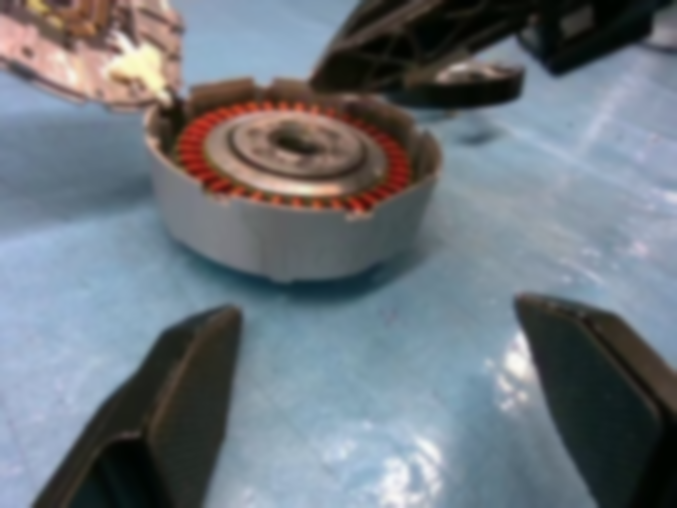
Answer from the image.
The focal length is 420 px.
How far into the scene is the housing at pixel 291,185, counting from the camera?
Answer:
about 12.2 centimetres
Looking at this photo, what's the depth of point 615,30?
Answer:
about 12.4 centimetres
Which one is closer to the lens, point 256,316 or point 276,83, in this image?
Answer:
point 256,316
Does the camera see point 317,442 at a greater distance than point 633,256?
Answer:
no
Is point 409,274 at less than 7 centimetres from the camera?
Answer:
no
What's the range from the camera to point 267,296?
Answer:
about 12.6 centimetres
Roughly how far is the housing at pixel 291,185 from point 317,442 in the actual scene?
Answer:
about 6.9 centimetres
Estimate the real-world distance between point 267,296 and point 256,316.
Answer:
about 0.8 centimetres
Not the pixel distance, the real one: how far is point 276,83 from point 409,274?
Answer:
about 9.3 centimetres
